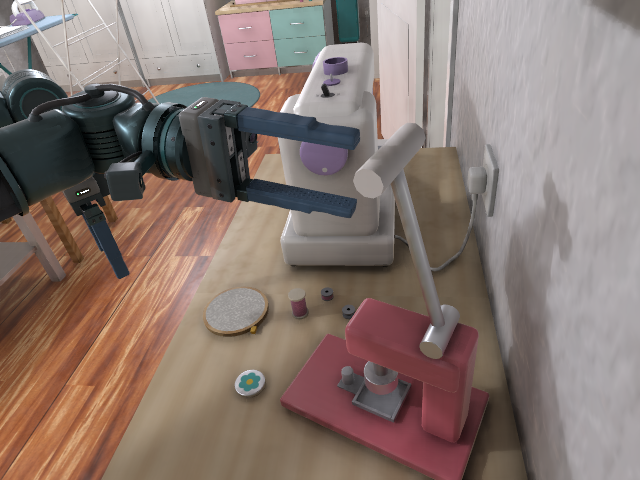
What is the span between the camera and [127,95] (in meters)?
0.429

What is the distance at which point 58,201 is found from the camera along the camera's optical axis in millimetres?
2897

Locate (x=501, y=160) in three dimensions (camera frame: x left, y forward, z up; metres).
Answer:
(-0.256, 0.649, 0.112)

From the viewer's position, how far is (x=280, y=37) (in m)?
4.281

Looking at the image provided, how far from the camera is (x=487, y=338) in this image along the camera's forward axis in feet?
2.207

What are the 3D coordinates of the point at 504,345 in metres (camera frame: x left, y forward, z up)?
(-0.255, 0.637, -0.146)

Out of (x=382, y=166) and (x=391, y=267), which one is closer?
(x=382, y=166)

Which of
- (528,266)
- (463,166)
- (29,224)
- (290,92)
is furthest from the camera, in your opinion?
(290,92)

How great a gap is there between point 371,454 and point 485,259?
38.6 cm

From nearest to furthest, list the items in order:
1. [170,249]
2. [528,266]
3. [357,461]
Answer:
[528,266] → [357,461] → [170,249]

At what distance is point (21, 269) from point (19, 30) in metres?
1.601

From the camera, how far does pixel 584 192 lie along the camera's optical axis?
0.355 metres

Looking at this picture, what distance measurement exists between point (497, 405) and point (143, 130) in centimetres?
52.0

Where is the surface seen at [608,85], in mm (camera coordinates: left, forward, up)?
(-196, 313, 105)

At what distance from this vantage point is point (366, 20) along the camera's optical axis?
453.8cm

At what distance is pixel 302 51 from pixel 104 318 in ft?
10.648

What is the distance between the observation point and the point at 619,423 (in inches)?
11.79

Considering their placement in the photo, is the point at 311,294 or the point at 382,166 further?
the point at 311,294

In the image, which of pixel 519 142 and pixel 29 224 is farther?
pixel 29 224

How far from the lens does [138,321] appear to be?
76.51 inches

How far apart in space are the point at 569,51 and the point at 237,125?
0.927 feet

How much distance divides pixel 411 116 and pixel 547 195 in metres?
1.943

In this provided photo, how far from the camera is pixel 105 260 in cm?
232.7
